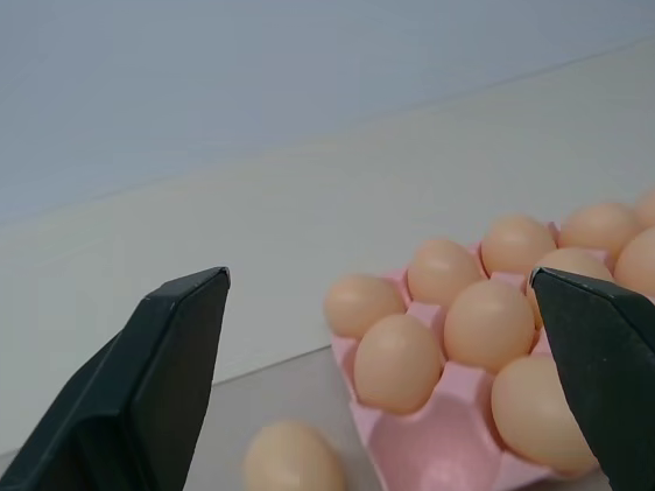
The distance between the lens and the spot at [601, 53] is 23.9 in.
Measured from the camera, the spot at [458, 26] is 21.8 in away.
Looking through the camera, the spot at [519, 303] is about 8.0 in away.
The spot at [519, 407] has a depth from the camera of 6.6 in.
